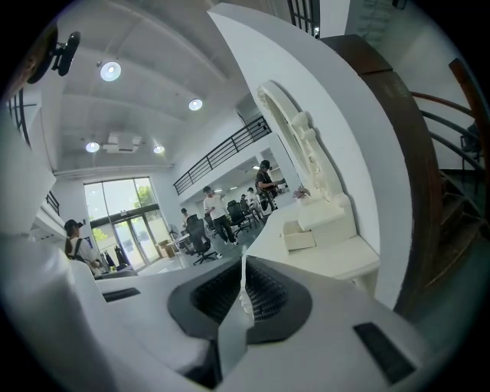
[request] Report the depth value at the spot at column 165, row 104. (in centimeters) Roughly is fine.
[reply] About 338 centimeters.
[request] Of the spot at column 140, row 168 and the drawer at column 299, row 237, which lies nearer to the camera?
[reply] Pretty sure it's the drawer at column 299, row 237.
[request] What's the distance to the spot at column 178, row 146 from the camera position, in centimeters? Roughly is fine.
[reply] About 568 centimeters from the camera.
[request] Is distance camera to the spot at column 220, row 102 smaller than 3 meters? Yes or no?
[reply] no
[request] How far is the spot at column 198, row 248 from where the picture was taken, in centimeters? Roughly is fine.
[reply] Around 225 centimeters.
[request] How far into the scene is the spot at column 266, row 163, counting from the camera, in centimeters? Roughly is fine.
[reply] That's 257 centimeters.
